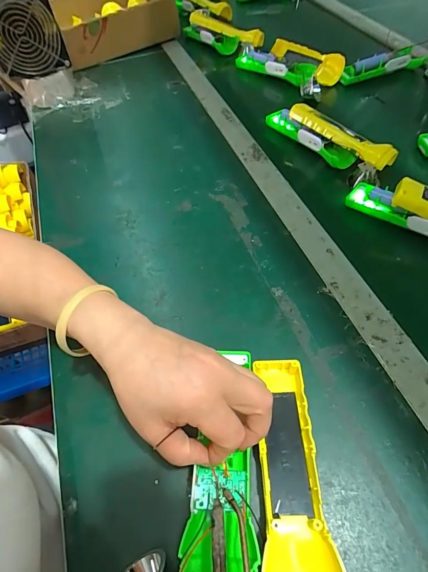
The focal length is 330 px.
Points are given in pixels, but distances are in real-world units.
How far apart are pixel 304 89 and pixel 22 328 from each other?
619 mm

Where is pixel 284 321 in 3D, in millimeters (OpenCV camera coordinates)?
(73, 37, 343)

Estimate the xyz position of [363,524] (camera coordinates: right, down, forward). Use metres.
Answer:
(0.111, 0.176, 0.242)

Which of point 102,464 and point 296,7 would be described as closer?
point 102,464

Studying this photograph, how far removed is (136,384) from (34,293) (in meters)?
0.13

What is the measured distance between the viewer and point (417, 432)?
0.28 meters

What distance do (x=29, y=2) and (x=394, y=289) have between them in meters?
0.70

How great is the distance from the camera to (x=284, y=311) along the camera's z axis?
35.0 cm

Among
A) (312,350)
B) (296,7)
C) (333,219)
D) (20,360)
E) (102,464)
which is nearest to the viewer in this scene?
(102,464)

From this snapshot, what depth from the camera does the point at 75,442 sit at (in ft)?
0.93

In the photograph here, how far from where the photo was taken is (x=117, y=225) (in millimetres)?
437

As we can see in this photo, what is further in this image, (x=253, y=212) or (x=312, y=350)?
(x=253, y=212)

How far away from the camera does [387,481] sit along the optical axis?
0.26m

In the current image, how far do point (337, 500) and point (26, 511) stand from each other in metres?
0.22

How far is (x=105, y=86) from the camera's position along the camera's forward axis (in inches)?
25.56

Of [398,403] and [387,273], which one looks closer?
[398,403]

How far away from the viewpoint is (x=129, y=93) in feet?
2.09

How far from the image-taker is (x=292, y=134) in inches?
20.56

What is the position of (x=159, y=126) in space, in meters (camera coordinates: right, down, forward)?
(-0.092, -0.269, 0.562)

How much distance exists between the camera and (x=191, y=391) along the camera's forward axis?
205 millimetres

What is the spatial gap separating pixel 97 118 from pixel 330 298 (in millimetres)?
510

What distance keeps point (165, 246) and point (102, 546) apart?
29.6 centimetres

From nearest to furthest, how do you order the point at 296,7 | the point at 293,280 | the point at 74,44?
the point at 293,280, the point at 74,44, the point at 296,7
